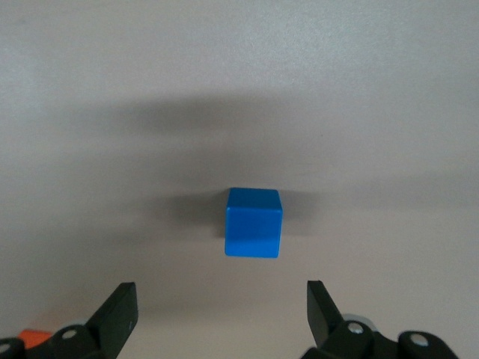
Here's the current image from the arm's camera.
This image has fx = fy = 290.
the small matte deep blue cube breadth - 4.8 centimetres
camera depth of the small matte deep blue cube - 25.5 centimetres
